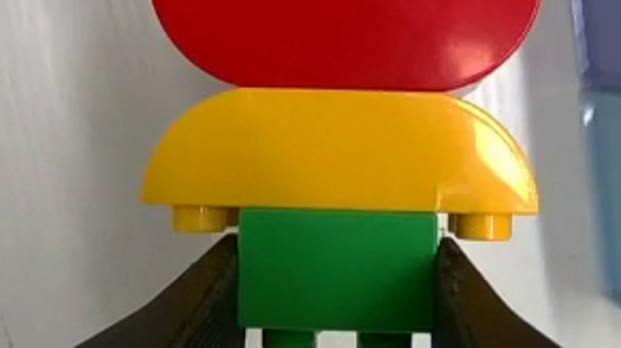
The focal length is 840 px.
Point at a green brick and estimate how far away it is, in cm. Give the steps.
Position in the image: (319, 270)
Opposite edges: (335, 330), (339, 212)
Size in pixels = √((339 − 335)² + (330 − 212)²) = 118 px
Actual size ≈ 1.9 cm
Depth = focal length × actual size ÷ size in pixels = 840 × 1.9 ÷ 118 = 13.5 cm
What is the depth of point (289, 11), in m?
0.132
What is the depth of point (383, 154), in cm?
13.1
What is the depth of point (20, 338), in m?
0.254
